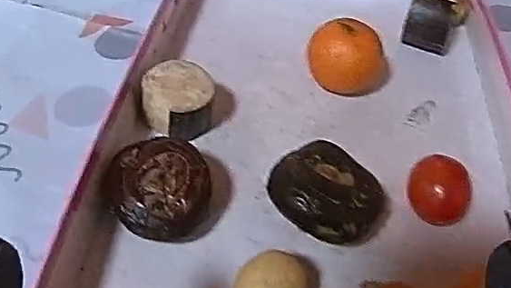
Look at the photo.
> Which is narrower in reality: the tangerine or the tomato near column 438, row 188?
tomato
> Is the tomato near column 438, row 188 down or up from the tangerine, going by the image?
down
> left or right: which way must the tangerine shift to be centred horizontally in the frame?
left
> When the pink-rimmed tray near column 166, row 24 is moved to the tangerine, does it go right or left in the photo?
right
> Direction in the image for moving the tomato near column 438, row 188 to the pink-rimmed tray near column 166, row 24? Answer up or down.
up
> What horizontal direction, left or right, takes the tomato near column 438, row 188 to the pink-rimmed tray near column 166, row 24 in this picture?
left
